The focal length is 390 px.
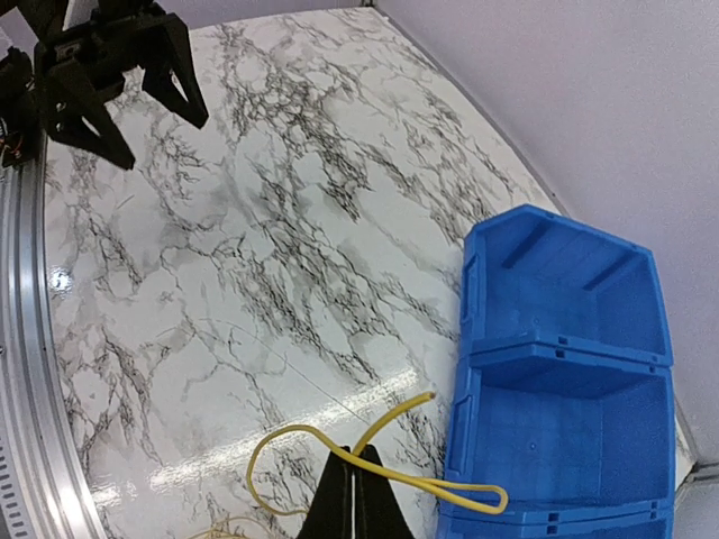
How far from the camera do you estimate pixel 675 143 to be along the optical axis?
353 millimetres

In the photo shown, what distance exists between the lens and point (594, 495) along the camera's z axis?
0.34m

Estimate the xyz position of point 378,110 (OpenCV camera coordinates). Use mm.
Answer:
(44, -246, 577)

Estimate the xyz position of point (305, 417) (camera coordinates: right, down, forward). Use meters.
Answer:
(-0.043, 0.144, 0.352)

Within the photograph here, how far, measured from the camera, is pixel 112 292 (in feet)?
1.23

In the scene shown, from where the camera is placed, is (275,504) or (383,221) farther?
(383,221)

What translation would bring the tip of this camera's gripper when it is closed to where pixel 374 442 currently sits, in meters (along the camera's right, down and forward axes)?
(0.023, 0.119, 0.256)

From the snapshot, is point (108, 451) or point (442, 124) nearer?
point (108, 451)

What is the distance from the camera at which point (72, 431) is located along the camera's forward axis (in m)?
0.30

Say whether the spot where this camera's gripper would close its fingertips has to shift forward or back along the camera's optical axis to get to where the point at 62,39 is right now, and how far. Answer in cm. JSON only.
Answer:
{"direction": "forward", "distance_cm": 7.0}

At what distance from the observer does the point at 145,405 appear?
0.33m

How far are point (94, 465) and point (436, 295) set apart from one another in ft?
1.35

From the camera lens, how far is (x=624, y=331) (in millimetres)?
397

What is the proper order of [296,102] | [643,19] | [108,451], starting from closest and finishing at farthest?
1. [108,451]
2. [643,19]
3. [296,102]

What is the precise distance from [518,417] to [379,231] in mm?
271

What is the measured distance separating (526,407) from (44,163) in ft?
2.38

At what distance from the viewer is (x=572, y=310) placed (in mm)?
452

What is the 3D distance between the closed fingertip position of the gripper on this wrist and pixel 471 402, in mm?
270

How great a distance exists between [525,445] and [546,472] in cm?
4.4

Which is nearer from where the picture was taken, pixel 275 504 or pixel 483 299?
pixel 275 504

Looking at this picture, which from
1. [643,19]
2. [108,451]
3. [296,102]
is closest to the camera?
[108,451]

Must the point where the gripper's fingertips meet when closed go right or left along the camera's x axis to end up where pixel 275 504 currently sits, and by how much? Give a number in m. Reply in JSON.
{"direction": "left", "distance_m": 0.069}

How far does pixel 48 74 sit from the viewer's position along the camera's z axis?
158 mm

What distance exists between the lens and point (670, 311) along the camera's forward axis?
0.43m

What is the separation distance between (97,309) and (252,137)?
0.998 feet

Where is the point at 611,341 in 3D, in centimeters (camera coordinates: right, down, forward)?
(33.7, 9.7, 41.5)

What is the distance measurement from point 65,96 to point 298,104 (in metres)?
0.42
